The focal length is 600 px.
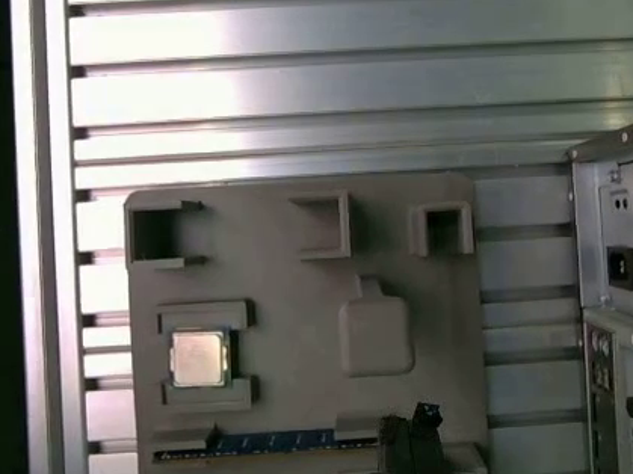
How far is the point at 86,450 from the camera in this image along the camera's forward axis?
0.400m

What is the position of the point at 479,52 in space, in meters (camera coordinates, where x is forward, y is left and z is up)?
(0.376, -0.106, 0.120)

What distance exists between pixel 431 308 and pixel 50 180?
0.846 ft

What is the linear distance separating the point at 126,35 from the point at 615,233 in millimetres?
331

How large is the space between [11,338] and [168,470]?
41.30 inches

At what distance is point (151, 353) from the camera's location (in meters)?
0.386

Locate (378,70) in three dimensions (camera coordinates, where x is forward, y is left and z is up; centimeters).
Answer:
(38.2, -4.0, 10.8)

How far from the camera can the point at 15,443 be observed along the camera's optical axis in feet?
4.250

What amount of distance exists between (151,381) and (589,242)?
287 mm

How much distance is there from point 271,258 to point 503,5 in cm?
22.3

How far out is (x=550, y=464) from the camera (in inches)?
14.84

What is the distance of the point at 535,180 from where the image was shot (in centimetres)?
37.5

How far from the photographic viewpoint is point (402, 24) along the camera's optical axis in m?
0.380

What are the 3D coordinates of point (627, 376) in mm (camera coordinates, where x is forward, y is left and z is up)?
(306, -165, -74)

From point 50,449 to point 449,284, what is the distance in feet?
0.901

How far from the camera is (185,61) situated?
392mm

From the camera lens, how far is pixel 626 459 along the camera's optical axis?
0.313 m

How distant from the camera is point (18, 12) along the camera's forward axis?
396 millimetres
